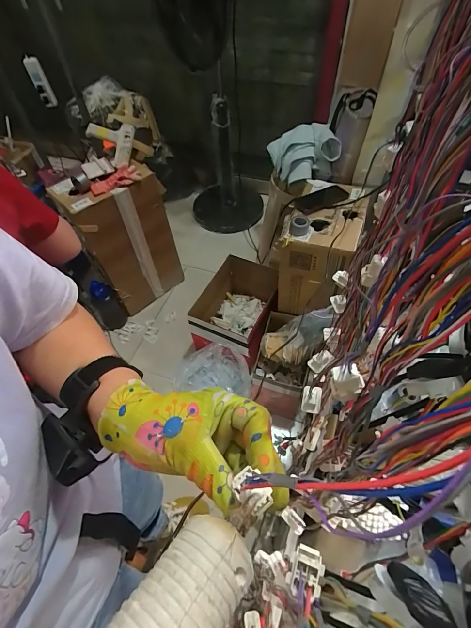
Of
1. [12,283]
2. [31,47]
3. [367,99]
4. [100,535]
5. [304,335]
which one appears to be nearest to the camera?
[12,283]

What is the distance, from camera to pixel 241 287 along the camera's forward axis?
4.688 ft

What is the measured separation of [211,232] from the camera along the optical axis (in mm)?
1819

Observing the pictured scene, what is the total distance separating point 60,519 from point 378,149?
3.737 ft

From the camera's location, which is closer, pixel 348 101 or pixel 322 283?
pixel 322 283

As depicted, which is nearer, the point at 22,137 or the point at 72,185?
the point at 72,185

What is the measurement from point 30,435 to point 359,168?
1198 millimetres

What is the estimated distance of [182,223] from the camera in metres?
1.840

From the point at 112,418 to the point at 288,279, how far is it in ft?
2.878

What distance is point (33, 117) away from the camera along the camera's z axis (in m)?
1.564

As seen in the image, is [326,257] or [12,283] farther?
[326,257]

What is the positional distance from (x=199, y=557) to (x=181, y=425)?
88mm

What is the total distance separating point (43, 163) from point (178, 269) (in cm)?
103.7

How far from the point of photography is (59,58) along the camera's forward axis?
131.9 cm

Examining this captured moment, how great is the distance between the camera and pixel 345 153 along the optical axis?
118.1 cm

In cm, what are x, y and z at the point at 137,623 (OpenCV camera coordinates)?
(-3.9, 12.3, 12.8)

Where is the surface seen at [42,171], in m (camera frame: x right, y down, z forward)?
(-1.041, -0.769, 1.730)

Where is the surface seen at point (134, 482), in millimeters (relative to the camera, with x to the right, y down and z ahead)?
(-157, 263, 500)

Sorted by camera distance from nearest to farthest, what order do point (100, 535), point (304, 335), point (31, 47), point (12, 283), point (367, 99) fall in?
point (12, 283), point (100, 535), point (304, 335), point (367, 99), point (31, 47)

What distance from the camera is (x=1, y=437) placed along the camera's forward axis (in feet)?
0.736

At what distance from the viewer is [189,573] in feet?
0.465

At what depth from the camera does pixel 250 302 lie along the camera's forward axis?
56.84 inches

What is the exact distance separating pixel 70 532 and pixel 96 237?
1.033 metres
